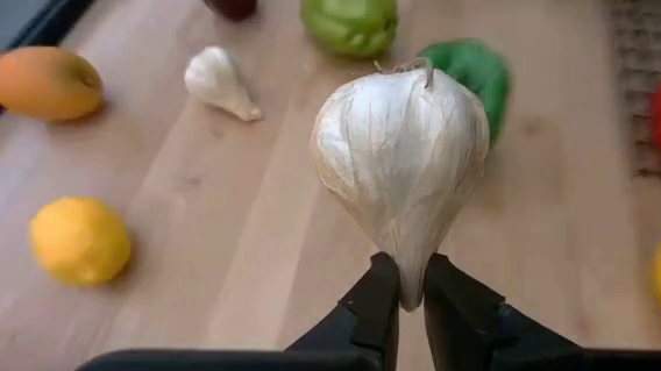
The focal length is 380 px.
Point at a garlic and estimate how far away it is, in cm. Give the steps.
Position in the image: (213, 77)
Edges: (202, 99), (242, 78)
Span in the image = sqrt((242 - 202)**2 + (99 - 78)**2) = 45 px
Actual span ~ 3.8 cm
Distance = focal length * actual span / span in the image = 380 * 3.8 / 45 = 32.1 cm
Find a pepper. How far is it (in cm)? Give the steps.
Position in the image: (350, 25)
Edges: (306, 29), (396, 29)
Span in the image = 396 - 306 = 90 px
Actual span ~ 8.2 cm
Distance = focal length * actual span / span in the image = 380 * 8.2 / 90 = 34.6 cm
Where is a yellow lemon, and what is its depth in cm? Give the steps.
Position in the image: (82, 243)
Edges: (63, 197), (97, 284)
Span in the image = sqrt((97 - 63)**2 + (284 - 197)**2) = 93 px
Actual span ~ 6.1 cm
Distance = focal length * actual span / span in the image = 380 * 6.1 / 93 = 24.9 cm
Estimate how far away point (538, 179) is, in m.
0.296
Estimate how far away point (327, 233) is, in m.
0.276
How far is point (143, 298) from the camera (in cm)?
25.4
